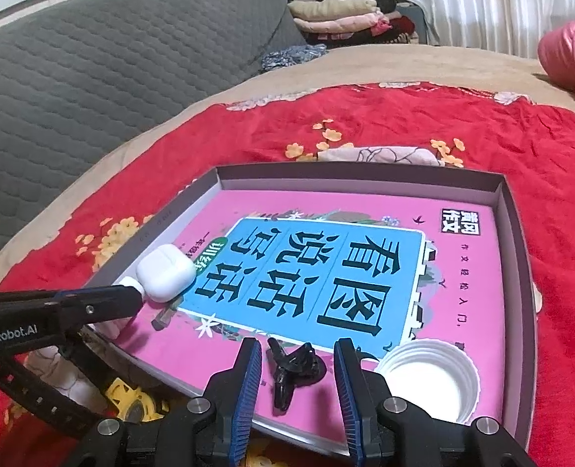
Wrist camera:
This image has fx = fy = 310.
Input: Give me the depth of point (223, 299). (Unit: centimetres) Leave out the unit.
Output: 21.0
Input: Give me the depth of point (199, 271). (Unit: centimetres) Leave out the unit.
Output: 24.4
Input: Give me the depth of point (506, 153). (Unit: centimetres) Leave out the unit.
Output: 29.1
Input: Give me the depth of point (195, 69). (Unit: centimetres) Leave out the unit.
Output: 97.2
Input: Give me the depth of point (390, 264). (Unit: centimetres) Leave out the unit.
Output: 19.8
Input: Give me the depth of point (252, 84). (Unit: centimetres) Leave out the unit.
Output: 95.0
